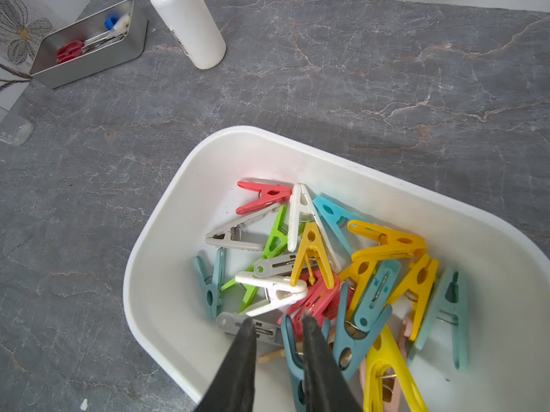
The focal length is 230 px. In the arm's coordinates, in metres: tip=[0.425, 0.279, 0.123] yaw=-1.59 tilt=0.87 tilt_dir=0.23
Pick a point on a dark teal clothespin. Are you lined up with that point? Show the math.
Dark teal clothespin: at (289, 340)
Spot straight below the gripper: (305, 320)
Gap right in the image ~ -0.012 m
Gap up in the image ~ -0.013 m
Image right, in the arm's axes = (cos(yaw), sin(yaw)) = (cos(-1.59), sin(-1.59)) = (-0.019, -1.000)
Image up, in the arm's axes = (-sin(yaw), cos(yaw)) = (1.000, -0.019)
Move = gap right * image right + gap up * image up = -0.012 * (-0.019, -1.000) + (-0.013) * (1.000, -0.019) = (-0.013, 0.012) m
Goal = tip + move = (0.425, 0.279) + (-0.013, 0.012) = (0.412, 0.291) m
Length of the move = sqrt((-0.013)**2 + 0.012**2) = 0.018 m
Lined up (within 0.02 m)? 0.018 < 0.02, so yes
